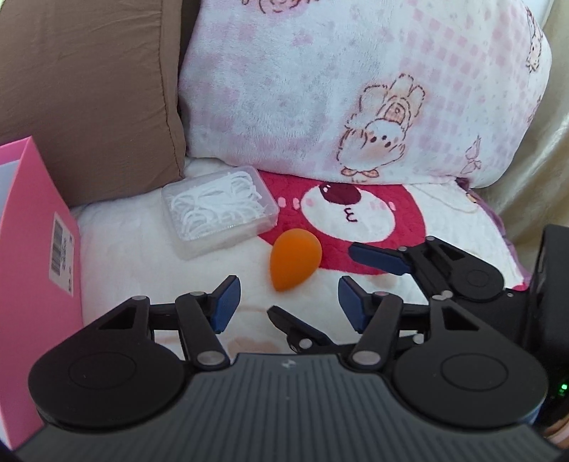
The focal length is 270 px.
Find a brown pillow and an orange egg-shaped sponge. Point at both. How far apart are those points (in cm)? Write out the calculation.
Brown pillow: at (89, 73), depth ~ 11.9 cm
Orange egg-shaped sponge: at (297, 251), depth ~ 20.1 cm
Gap in the image plane ~ 18.4 cm
Depth gap = 20.1 - 11.9 = 8.2 cm
Total distance = sqrt(gap in the image plane**2 + depth gap**2) = sqrt(18.4**2 + 8.2**2) = 20.1 cm
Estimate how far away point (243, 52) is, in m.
0.179
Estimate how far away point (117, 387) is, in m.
0.042
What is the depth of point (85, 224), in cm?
18.9
